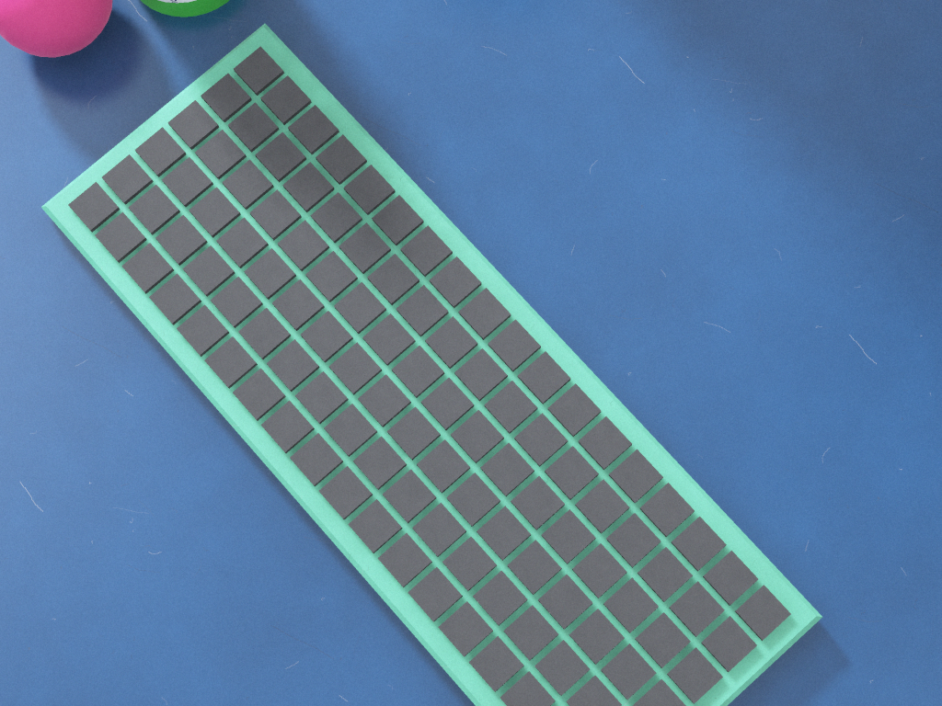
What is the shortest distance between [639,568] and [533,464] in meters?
0.062

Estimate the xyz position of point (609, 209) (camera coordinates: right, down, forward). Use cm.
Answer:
(6.1, -6.4, 77.3)

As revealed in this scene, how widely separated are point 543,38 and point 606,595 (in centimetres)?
25.6

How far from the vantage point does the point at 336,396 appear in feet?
2.429

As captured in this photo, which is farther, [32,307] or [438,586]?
[32,307]

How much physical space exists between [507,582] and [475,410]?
74mm

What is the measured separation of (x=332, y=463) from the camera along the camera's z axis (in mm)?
733

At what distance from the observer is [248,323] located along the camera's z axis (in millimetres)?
750

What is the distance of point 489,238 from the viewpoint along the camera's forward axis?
77.2 cm

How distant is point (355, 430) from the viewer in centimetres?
73.6

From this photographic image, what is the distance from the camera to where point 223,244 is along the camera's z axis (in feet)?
2.491

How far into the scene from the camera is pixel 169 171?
772 mm

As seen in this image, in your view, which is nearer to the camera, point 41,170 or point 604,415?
point 604,415

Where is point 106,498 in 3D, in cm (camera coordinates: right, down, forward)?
(-15.7, 6.3, 75.1)

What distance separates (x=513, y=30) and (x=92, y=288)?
22.3 cm

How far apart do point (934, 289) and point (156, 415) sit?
0.342 metres

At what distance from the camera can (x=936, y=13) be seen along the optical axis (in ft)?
2.588

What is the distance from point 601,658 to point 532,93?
0.256m

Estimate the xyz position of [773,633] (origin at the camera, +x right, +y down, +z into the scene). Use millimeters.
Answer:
(123, 115, 711)

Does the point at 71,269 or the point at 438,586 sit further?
the point at 71,269

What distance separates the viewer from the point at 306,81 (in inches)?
30.67
